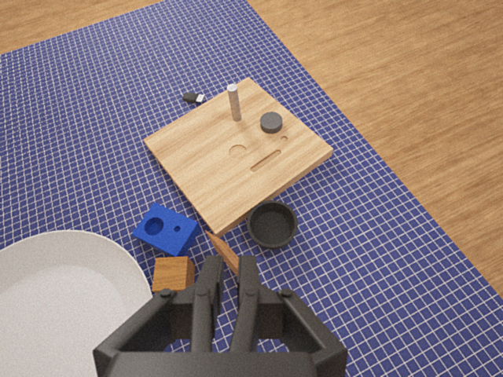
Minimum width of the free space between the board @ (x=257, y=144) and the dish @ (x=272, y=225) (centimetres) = 0.3
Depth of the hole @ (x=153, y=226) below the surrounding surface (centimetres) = 1.3
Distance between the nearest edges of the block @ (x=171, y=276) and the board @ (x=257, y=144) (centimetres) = 4.1
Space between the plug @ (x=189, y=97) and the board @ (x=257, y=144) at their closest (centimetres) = 1.6
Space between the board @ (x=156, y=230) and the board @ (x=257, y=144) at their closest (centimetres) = 0.8
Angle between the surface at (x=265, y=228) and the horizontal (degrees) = 0
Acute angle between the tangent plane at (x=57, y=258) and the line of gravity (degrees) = 67
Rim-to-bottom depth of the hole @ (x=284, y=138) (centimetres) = 0.4
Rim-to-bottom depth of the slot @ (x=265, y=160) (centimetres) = 0.4
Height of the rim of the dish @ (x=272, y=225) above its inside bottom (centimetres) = 1.8
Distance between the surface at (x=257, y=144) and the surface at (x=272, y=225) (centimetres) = 11.5
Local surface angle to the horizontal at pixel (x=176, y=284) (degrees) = 0
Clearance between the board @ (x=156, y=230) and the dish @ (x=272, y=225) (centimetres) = 5.9
